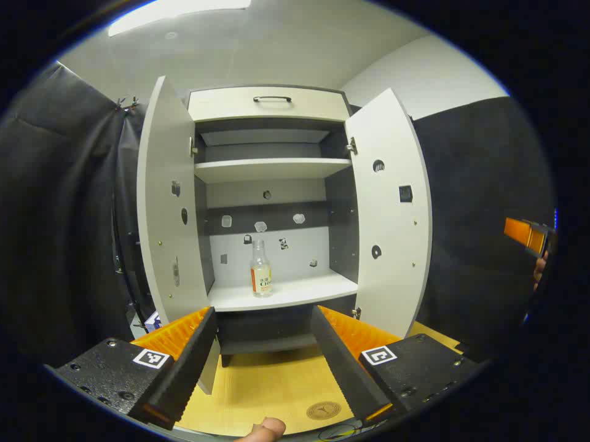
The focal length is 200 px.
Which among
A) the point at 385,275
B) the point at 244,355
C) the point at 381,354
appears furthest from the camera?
the point at 244,355

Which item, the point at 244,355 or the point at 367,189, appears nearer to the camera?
the point at 367,189

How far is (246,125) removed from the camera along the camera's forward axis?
527 millimetres

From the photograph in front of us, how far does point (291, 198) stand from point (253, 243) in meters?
0.249

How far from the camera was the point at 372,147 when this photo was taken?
44.4cm

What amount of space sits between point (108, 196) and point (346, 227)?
3.120ft

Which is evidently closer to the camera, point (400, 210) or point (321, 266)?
point (400, 210)

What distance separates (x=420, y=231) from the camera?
1.078 feet

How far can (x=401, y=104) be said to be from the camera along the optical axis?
307 mm

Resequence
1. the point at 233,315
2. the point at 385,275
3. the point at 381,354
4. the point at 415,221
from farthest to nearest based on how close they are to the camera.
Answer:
the point at 233,315
the point at 385,275
the point at 415,221
the point at 381,354

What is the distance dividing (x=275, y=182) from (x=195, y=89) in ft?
1.638

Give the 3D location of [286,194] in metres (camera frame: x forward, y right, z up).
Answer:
(0.773, -0.034, 0.120)

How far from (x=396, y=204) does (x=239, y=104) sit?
1.656 ft

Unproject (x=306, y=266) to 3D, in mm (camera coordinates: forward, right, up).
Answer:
(790, 51, -213)

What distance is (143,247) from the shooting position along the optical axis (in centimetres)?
19.5

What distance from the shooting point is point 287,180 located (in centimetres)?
77.5

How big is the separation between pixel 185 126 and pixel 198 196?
0.263 meters

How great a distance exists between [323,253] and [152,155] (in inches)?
28.65

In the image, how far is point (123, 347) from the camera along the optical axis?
47mm

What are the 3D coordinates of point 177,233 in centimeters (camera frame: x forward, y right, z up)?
(31.5, -21.6, -2.6)

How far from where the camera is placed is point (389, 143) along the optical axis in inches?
14.93

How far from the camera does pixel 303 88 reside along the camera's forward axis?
492 millimetres

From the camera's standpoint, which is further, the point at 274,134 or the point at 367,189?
the point at 274,134
